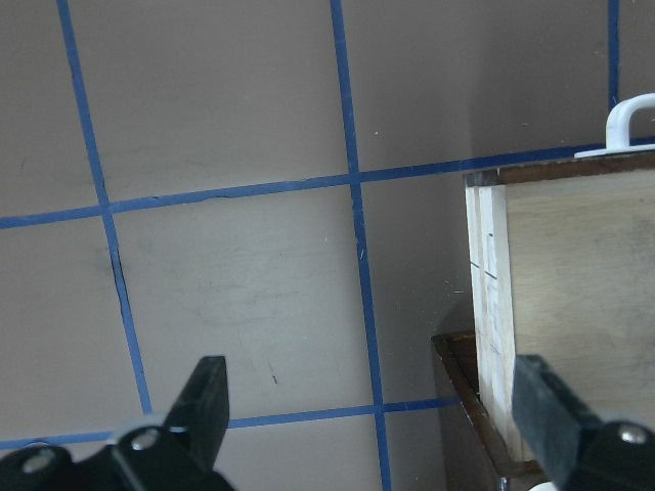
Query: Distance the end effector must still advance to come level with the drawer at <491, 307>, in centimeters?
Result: Approx. 14.7 centimeters.
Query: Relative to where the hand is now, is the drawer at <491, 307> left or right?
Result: The drawer at <491, 307>? right.
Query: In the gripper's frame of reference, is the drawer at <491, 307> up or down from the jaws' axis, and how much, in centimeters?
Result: It's 3.2 centimeters down.
